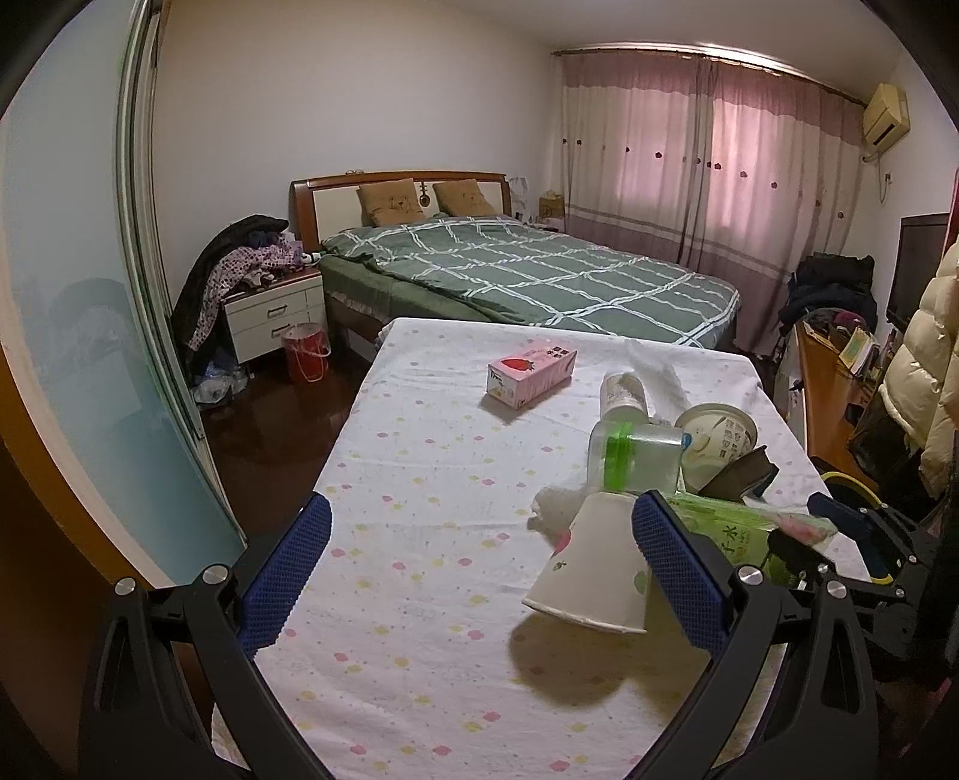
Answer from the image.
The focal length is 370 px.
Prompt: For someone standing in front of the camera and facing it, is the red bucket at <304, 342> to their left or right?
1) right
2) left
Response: 1) right

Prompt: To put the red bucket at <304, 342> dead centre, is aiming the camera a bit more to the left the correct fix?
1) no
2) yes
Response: 2) yes

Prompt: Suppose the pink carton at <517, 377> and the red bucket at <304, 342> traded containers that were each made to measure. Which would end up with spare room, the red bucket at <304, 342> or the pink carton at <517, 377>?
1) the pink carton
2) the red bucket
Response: 1) the pink carton

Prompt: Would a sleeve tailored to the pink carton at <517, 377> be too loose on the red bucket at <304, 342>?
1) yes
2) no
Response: 2) no

